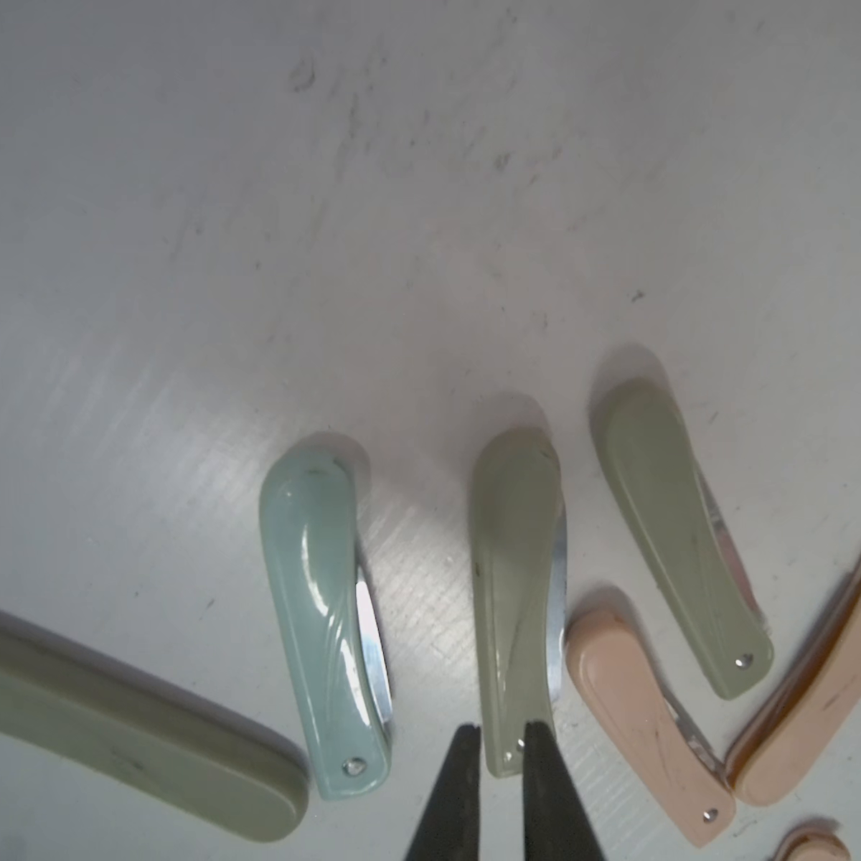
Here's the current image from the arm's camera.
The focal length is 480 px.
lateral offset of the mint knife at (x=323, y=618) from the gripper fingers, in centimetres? Left: 3.8 centimetres.
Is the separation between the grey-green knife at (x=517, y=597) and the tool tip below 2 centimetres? No.
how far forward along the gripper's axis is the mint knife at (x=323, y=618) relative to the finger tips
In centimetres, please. Around 3.3 centimetres.
